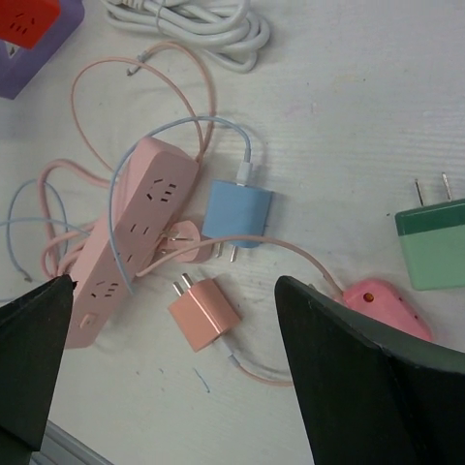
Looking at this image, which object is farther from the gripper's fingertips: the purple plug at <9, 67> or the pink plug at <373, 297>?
The purple plug.
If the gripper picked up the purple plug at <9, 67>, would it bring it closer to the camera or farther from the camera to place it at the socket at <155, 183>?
Closer.
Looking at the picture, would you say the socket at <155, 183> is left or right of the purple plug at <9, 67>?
Right.
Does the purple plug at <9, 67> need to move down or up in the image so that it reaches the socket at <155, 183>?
Down.
